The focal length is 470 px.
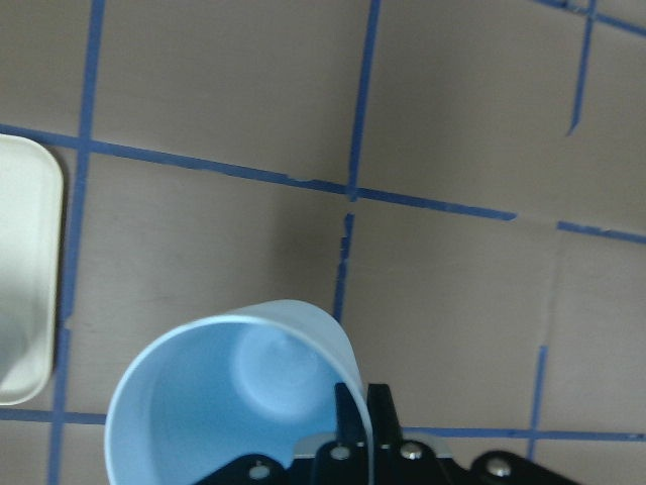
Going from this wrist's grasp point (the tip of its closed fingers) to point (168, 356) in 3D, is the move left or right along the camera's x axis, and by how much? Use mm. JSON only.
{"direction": "left", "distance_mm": 71}

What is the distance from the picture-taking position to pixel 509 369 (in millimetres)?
514

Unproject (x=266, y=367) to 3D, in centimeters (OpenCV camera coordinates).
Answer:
(-2.8, 5.8, 22.1)

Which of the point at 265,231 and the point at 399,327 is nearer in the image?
the point at 265,231

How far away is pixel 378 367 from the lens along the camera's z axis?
1.568 feet

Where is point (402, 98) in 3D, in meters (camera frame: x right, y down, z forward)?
(0.076, -0.144, 0.463)

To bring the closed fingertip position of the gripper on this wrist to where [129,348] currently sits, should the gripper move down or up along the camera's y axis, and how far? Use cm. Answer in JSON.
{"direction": "down", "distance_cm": 3.6}

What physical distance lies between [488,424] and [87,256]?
44.1 cm

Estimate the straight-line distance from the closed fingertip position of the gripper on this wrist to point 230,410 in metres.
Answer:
0.071

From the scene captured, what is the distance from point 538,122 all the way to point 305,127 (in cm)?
25.5

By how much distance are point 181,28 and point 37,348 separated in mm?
302

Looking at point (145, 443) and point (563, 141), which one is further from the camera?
point (563, 141)

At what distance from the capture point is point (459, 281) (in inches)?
19.39

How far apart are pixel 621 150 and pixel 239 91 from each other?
0.427 meters

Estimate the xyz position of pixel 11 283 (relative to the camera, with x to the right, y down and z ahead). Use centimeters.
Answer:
(-26.4, 3.3, 39.2)

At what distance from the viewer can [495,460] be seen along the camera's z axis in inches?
4.16

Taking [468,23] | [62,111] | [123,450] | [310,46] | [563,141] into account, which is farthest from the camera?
[563,141]

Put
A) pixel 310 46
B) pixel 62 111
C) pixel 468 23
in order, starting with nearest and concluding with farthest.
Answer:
pixel 62 111 → pixel 310 46 → pixel 468 23

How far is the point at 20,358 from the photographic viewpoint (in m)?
0.395

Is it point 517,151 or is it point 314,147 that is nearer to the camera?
point 314,147

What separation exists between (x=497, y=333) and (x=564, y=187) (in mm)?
178

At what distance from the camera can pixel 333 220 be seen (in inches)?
17.94

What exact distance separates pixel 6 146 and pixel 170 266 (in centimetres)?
16.2

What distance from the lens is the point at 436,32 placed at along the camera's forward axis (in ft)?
1.532

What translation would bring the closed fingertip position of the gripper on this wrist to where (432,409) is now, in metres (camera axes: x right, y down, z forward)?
(0.100, 0.117, 0.335)

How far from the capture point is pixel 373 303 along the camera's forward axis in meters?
0.472

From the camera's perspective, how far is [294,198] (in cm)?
44.5
